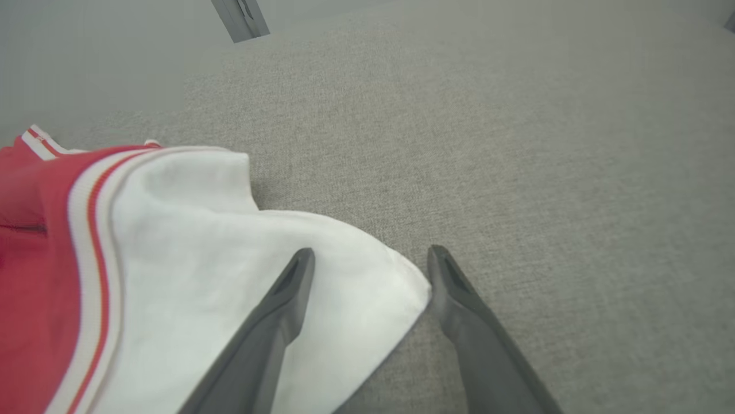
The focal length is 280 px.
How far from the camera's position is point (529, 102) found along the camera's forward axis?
13.4 cm

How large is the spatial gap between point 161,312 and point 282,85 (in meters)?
0.151

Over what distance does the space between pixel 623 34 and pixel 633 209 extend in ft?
0.411

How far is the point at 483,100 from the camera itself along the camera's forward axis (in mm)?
141

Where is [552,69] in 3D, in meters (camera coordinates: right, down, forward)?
(0.097, -0.085, 0.145)

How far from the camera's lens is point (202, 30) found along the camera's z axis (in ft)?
1.562

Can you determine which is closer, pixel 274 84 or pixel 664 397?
pixel 664 397

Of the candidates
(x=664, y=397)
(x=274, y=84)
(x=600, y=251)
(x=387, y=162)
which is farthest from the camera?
(x=274, y=84)

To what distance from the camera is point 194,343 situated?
9.4cm

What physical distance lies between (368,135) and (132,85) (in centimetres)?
24.2

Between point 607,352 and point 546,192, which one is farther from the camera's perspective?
point 546,192

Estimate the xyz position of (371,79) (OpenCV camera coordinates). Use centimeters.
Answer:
(0.2, -9.1, 16.8)

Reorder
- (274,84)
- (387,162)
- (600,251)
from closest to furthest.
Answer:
(600,251), (387,162), (274,84)

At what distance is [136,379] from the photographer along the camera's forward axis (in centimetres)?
9.2

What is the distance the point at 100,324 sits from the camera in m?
0.093

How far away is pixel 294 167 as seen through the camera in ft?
0.453

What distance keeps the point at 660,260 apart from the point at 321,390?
0.120 meters

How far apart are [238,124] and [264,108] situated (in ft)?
0.061

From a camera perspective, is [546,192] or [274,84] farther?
[274,84]

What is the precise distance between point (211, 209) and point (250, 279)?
1.16 inches

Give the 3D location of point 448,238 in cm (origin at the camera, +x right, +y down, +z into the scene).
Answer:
(3.0, 0.3, 10.6)

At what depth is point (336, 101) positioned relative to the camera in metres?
0.162

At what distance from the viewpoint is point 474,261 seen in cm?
10.1
